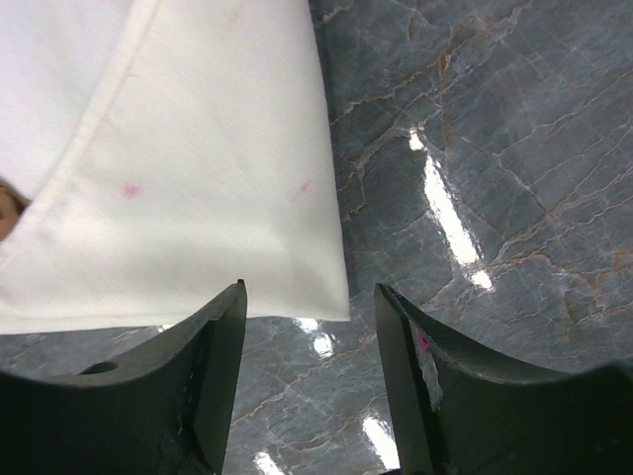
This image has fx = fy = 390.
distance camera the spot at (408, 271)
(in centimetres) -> Roughly 18.7 cm.
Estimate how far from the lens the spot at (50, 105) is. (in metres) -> Looks like 0.187 m.
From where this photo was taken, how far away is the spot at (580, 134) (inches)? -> That's 6.3 in.
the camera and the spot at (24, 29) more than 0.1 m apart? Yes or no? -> Yes
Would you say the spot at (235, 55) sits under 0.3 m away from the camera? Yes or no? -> Yes
